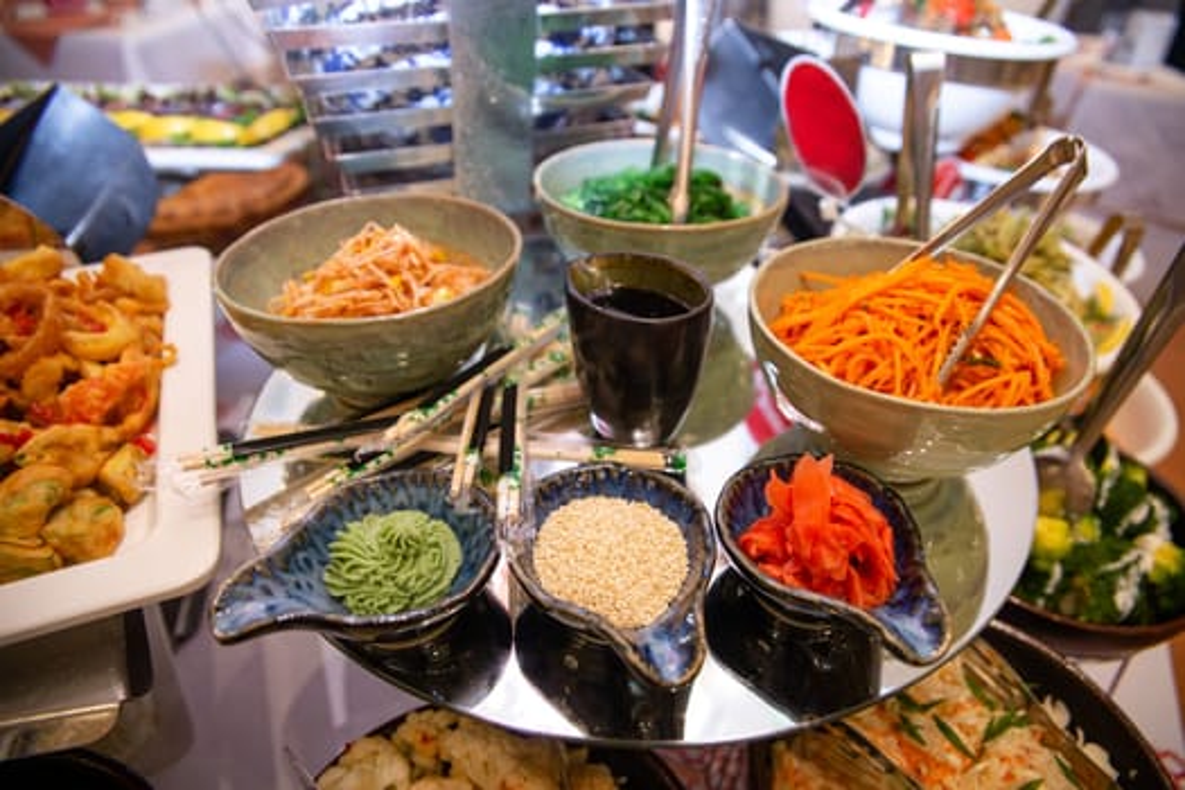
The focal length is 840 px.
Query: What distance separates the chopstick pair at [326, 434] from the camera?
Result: 51 centimeters
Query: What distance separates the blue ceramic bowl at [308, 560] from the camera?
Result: 43 centimeters
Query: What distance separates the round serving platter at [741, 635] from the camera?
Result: 45 centimeters
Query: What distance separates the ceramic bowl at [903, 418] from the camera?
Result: 45 centimeters
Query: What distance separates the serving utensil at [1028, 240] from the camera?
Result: 46 centimeters
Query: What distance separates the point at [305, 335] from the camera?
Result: 48 centimeters
